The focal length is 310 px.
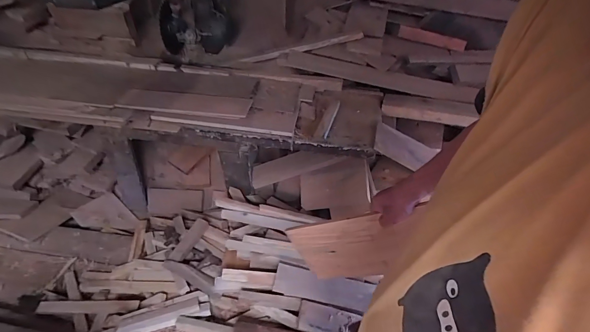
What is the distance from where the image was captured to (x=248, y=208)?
1.412 meters

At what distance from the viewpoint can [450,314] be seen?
8.39 inches

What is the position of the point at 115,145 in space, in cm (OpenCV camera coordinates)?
(-94.0, -10.8, 163.9)

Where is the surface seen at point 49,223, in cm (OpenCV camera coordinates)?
(-143.1, 33.6, 182.4)

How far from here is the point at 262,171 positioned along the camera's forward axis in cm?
148.2

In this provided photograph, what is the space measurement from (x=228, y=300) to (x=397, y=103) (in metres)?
1.234

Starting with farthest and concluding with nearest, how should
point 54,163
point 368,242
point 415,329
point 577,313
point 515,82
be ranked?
point 54,163 → point 368,242 → point 415,329 → point 515,82 → point 577,313

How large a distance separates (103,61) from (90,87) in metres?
0.400

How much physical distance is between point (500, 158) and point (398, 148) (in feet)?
3.781

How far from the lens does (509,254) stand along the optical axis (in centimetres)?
17.2

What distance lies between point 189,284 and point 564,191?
1463mm

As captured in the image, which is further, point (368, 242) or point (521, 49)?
point (368, 242)

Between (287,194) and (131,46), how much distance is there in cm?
124.7

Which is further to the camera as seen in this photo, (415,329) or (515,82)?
(415,329)

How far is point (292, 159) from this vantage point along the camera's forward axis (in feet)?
4.824

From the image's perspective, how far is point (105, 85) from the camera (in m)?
1.411

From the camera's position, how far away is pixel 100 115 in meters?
1.313

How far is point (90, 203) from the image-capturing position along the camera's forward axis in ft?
6.066

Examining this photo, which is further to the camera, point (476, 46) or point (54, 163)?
point (54, 163)

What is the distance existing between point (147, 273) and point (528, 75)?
1649 mm

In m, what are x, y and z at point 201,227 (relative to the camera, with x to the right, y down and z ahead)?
(-0.463, 0.305, 1.558)

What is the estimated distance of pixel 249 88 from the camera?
1.597 metres

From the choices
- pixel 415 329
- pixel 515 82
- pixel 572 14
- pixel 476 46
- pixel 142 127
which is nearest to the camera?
pixel 572 14
